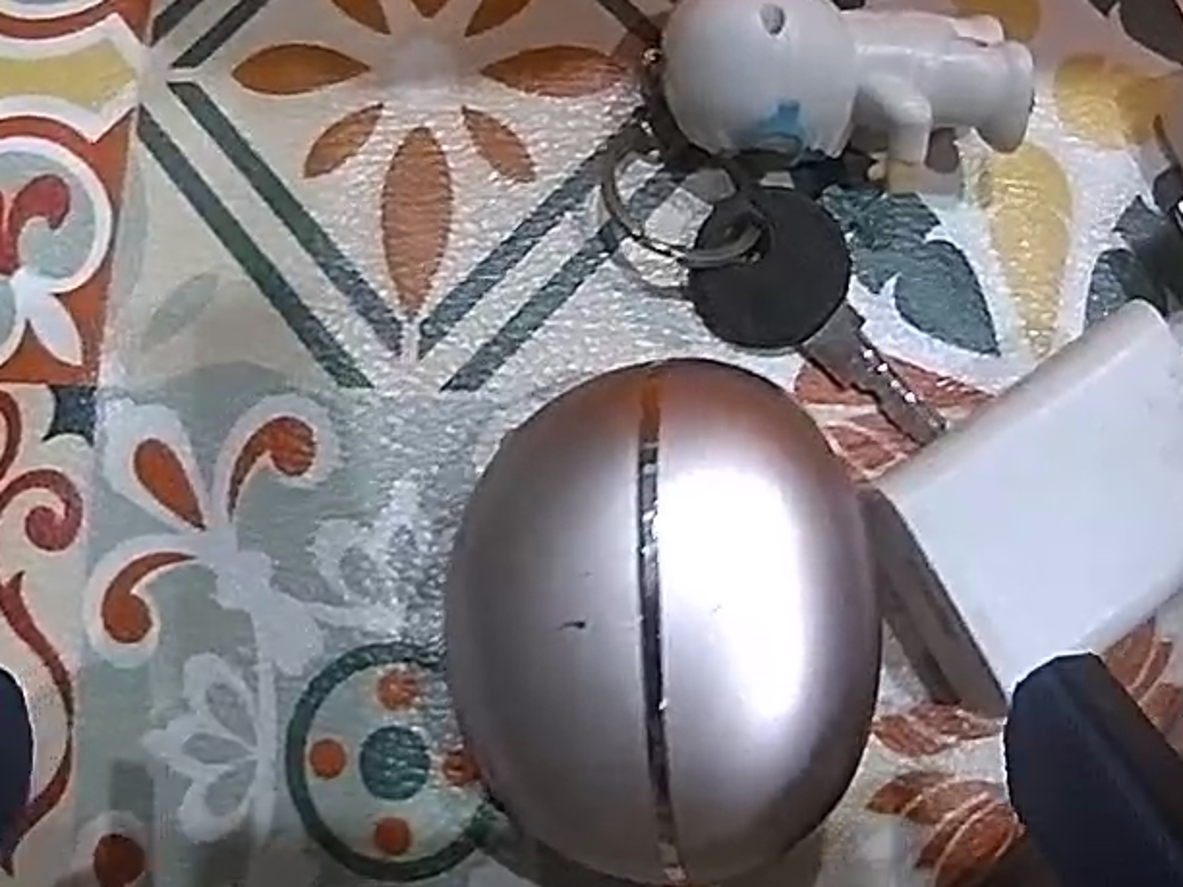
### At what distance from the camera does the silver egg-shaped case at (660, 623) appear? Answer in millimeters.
Depth: 128 mm.

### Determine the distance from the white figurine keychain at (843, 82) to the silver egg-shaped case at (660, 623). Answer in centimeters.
I get 7 cm.

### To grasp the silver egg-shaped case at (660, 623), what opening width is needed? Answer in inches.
Around 2 in, I'd say.

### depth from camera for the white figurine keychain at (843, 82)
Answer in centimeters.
Its depth is about 15 cm.

